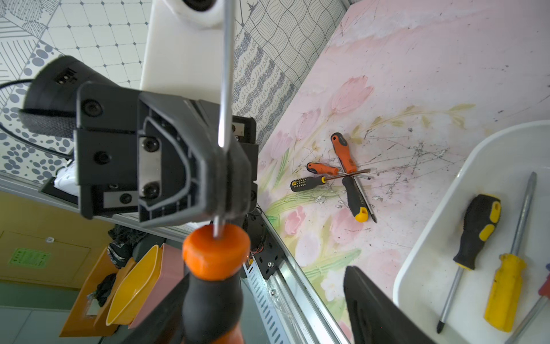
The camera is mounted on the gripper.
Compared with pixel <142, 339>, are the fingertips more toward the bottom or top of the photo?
top
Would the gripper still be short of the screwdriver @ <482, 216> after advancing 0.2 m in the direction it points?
no
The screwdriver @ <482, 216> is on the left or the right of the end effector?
right
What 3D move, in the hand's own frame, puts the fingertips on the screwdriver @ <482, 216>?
right by 0.237 m, down by 0.056 m, forward by 0.111 m
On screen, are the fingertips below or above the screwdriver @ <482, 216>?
below
